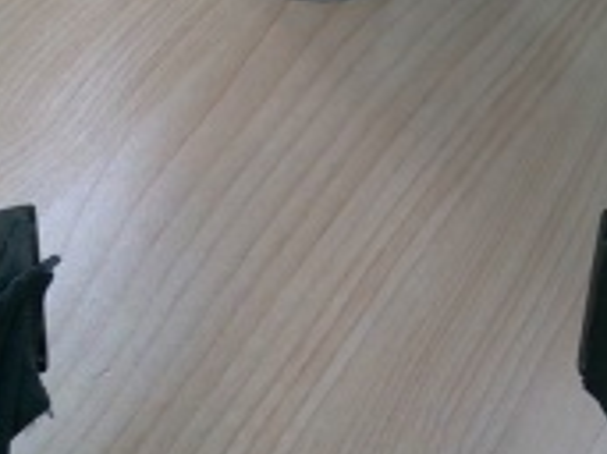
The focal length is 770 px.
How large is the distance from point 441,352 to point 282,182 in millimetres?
59

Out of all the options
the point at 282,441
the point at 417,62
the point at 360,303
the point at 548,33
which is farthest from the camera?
the point at 548,33

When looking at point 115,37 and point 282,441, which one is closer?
point 282,441

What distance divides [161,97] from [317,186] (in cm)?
4.8

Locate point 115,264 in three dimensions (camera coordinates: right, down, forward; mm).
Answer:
(-45, 9, 180)

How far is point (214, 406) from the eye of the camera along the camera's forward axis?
17.3 centimetres

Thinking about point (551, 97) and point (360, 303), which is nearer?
point (360, 303)

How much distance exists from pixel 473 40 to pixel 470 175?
0.05m

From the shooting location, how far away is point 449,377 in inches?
7.62

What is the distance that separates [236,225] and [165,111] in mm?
37

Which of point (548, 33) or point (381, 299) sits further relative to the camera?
point (548, 33)

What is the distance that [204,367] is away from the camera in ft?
0.58

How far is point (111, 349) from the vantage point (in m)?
0.17

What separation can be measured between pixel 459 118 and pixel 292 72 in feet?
0.17

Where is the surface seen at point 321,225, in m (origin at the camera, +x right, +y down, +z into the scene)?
(0.004, 0.000, 0.201)

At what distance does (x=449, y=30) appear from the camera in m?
0.24

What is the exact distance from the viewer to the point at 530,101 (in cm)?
24.0

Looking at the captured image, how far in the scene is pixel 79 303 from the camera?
17.4 centimetres

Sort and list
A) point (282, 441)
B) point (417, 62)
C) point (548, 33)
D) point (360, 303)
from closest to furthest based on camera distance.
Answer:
point (282, 441), point (360, 303), point (417, 62), point (548, 33)

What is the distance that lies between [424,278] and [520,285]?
28mm

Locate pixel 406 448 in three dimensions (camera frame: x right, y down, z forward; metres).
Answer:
(0.024, 0.052, 0.183)

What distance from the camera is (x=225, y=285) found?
0.19 metres

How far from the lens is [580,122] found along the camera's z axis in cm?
24.3
